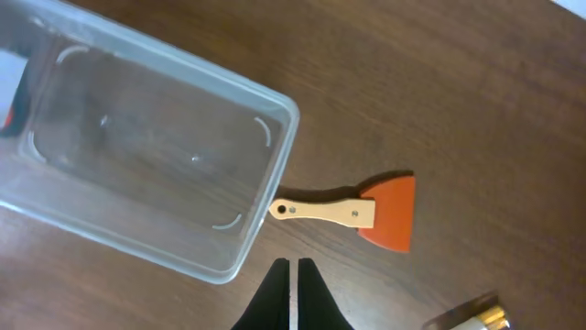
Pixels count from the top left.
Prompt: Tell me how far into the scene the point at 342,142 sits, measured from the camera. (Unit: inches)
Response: Maybe 14.8 inches.

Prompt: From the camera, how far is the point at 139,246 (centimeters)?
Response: Depth: 36.6 centimeters.

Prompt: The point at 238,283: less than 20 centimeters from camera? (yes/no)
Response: no

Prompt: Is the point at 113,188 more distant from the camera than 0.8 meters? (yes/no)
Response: no

